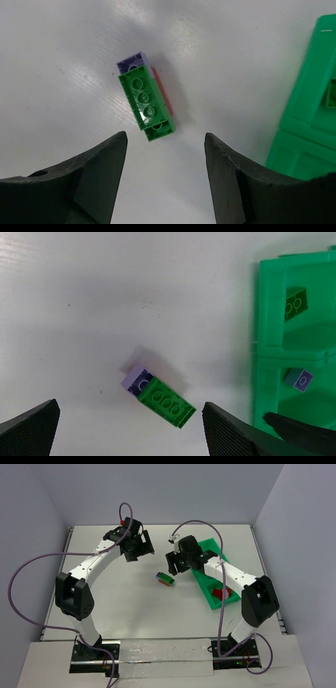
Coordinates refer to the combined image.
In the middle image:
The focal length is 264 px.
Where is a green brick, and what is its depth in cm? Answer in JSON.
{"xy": [294, 303], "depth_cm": 34.7}
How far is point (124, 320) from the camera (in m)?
0.294
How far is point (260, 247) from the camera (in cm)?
32.5
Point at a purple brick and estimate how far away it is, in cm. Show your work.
Pixel: (301, 380)
Edge pixels: (287, 371), (309, 384)
Span in pixels = sqrt((309 - 287)**2 + (384 - 371)**2) = 26 px
Real span ~ 3.8 cm
Depth = focal length * real span / span in pixels = 264 * 3.8 / 26 = 38.6 cm
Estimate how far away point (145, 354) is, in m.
0.318
